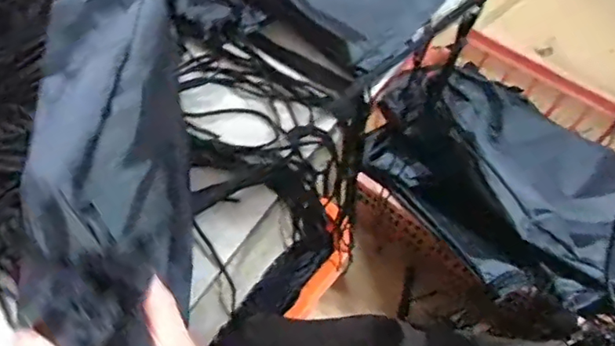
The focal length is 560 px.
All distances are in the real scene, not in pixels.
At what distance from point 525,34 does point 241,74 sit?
114.3 centimetres

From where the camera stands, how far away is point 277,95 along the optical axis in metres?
0.53

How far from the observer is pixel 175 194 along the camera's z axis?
1.505ft

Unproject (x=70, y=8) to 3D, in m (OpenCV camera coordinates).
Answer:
(-0.182, -0.127, 0.433)

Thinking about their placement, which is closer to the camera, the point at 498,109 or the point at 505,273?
the point at 505,273

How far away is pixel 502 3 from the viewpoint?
1398 millimetres

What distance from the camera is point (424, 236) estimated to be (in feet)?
3.04

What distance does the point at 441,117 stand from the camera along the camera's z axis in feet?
2.90

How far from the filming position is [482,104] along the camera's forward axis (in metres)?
0.96

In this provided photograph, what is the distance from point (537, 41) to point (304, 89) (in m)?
1.13

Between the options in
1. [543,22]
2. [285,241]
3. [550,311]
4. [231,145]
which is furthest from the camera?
[543,22]

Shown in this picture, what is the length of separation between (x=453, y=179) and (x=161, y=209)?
601 mm

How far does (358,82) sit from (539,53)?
112.8 cm

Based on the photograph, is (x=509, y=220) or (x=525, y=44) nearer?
(x=509, y=220)

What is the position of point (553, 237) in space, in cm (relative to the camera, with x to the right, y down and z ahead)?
(38.3, 10.0, 86.8)

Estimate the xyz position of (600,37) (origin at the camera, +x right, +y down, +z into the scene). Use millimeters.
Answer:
(720, -333, 1356)

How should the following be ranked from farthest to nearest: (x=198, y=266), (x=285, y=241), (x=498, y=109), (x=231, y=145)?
(x=498, y=109) → (x=285, y=241) → (x=231, y=145) → (x=198, y=266)

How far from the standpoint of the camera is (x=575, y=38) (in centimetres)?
139.2

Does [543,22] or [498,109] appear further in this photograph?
[543,22]

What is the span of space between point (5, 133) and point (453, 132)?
62.3 cm

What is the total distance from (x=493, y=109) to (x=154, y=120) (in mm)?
676

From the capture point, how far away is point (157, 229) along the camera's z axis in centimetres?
41.2

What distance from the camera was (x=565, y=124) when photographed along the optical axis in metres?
1.07
